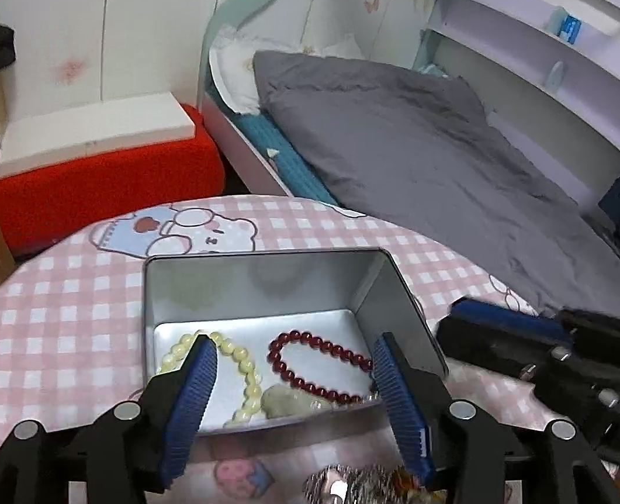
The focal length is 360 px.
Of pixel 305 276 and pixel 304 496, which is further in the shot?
pixel 305 276

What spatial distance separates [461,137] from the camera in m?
1.14

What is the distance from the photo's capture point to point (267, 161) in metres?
0.95

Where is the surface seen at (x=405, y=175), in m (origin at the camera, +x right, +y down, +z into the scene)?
(0.240, -0.190, 0.869)

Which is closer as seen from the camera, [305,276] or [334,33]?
[305,276]

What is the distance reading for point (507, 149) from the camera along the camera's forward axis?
1221 millimetres

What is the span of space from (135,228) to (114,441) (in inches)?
9.25

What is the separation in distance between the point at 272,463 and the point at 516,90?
1.74 meters

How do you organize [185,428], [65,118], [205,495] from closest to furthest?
[185,428]
[205,495]
[65,118]

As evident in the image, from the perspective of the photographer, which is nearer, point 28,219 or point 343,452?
point 343,452

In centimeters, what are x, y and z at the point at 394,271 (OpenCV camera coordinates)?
(5.1, 1.1, 21.4)

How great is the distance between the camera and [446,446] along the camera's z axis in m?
0.07

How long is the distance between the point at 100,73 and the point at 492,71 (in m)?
1.67

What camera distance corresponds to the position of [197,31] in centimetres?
106.8

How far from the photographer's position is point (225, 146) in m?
1.15

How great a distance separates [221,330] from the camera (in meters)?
0.23

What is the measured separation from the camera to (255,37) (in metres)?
1.19

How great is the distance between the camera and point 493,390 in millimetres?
242

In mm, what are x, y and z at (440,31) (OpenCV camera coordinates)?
(669, -1107, 1494)

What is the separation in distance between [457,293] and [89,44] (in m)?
1.25

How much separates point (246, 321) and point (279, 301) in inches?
1.06

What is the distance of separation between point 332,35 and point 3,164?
133.4cm

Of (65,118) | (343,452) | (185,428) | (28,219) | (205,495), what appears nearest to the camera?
(185,428)
